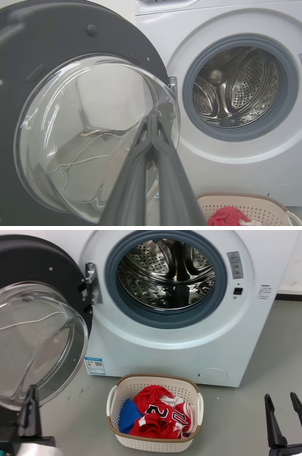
Is the spot at pixel (273, 46) less than 600 mm from the camera?
yes
Can you tell if the washing machine @ (245, 164) is more than 1000 mm away from the camera?
no
Check which of the spot at pixel (31, 19) and the basket @ (245, 201) is farther from the camera. Tell me briefly.
The basket @ (245, 201) is further away.
How far does the camera sit from the spot at pixel (9, 142)? Tell me briefly.
Approximately 195 mm.
Say the depth of the spot at pixel (207, 175). Tell me briefly.
It's 590 mm away.
I want to know how far the spot at pixel (224, 221) is from the camera. Tell me briefly.
Roughly 513 mm.
please estimate depth for the spot at pixel (248, 209)
Tell me briefly.
It's roughly 528 mm from the lens.
Need depth of the spot at pixel (139, 27) from the camera. Tell me briefly.
It's about 447 mm away.
